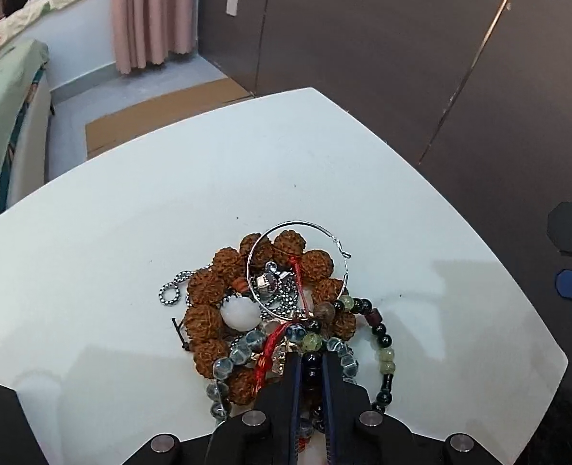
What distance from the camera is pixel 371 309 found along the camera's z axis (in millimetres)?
147

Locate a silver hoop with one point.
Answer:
(298, 257)

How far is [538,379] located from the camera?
0.419 feet

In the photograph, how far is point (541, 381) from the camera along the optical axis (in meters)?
0.127

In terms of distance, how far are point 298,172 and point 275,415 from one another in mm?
171

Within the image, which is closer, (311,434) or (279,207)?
(311,434)

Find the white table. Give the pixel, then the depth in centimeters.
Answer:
(115, 248), 16.3 centimeters

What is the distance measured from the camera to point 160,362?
0.128 m

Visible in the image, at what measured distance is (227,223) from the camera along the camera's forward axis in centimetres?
18.1

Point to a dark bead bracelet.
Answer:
(310, 363)

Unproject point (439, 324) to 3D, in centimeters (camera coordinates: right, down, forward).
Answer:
(9.1, 5.2, 15.2)

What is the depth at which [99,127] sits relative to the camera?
3.176 ft

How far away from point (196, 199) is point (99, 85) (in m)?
1.597

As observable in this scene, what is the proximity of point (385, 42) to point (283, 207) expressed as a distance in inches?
23.04

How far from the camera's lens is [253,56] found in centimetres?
99.6

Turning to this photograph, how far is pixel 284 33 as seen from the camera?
2.630 feet

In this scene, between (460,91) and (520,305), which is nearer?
(520,305)

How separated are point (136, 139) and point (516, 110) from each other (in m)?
0.553

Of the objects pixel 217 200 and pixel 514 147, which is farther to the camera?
pixel 514 147

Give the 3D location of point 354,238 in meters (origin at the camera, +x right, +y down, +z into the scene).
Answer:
(0.043, 0.003, 0.183)
